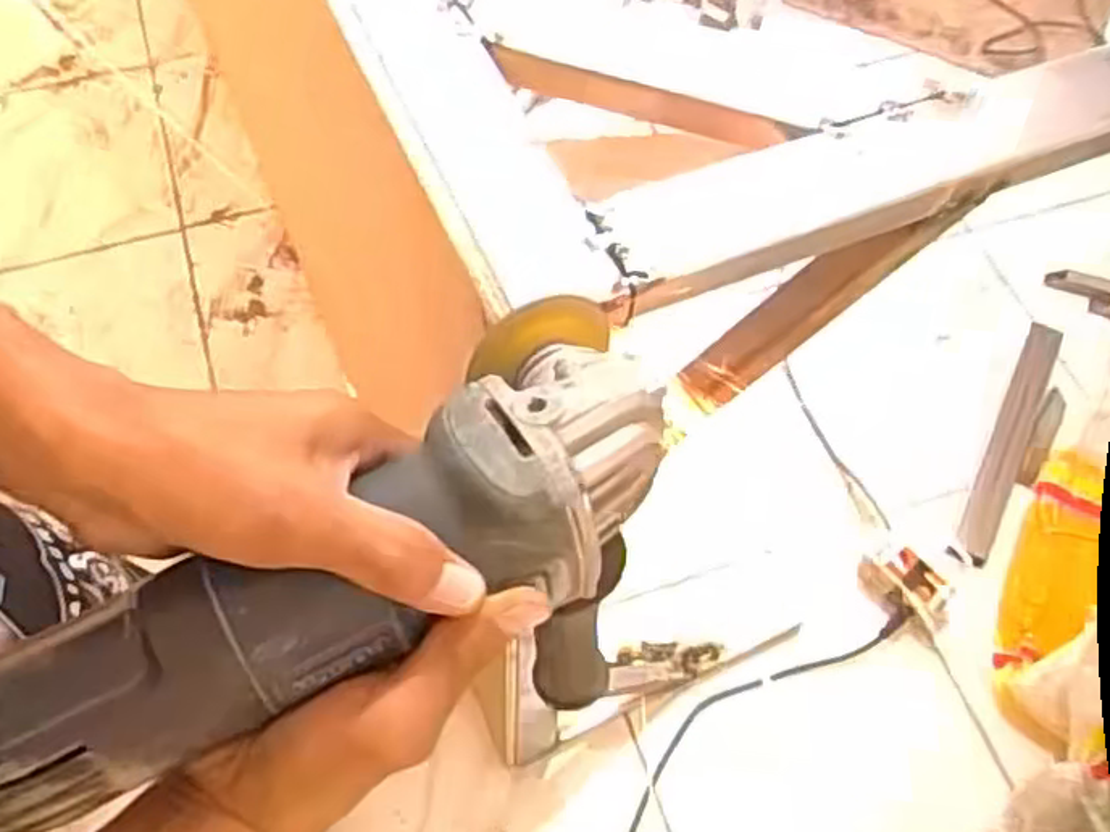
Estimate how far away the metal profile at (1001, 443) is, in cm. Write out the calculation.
Opposite edges: (1051, 327), (969, 555)
Real size ~ 31.6 cm
Size in the image = sqrt((1051 - 969)**2 + (555 - 327)**2) = 242 px
Focal length ~ 980 px
Distance from the camera = focal length * real size / size in the image = 980 * 31.6 / 242 = 128.0 cm
